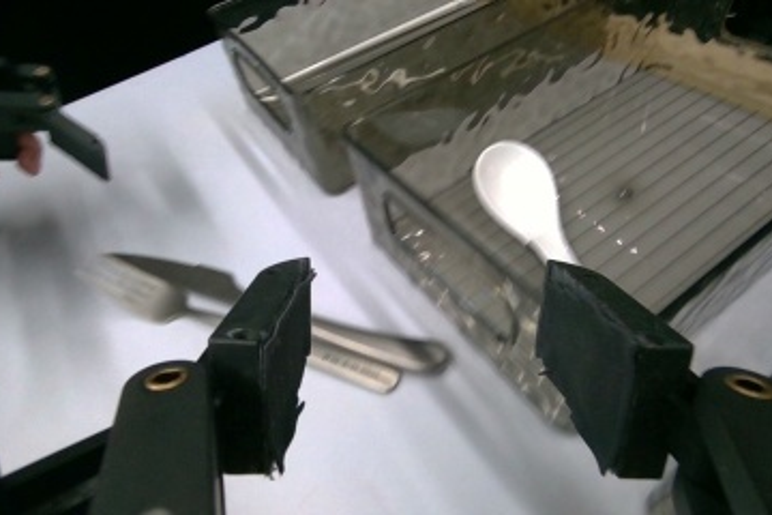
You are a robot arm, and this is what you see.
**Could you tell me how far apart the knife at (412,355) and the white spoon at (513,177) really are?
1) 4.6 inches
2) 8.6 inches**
1)

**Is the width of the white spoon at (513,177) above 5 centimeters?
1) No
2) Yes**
1)

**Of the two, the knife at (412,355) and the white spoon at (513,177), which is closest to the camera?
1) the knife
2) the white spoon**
1)

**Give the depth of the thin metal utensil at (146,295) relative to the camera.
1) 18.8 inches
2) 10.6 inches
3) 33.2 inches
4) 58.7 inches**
2)

